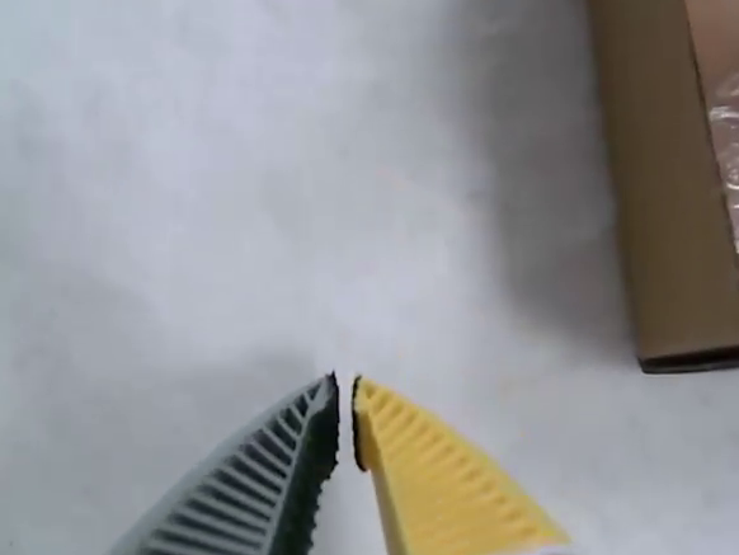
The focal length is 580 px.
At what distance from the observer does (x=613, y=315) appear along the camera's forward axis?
0.17 meters

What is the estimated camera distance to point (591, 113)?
172mm

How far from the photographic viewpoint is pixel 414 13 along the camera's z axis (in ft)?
0.58

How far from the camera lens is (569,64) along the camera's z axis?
0.570 feet

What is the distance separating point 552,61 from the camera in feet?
0.57

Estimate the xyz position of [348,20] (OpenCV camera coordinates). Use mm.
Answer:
(-6, -79, 178)

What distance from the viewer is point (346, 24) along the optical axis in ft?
0.58

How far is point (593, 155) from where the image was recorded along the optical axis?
0.561 ft

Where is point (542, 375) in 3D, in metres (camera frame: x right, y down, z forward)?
(0.050, 0.028, 0.165)

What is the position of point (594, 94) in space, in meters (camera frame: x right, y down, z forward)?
(0.067, -0.055, 0.172)

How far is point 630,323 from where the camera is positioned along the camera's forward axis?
0.543ft

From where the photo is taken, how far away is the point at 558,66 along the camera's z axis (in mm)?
174
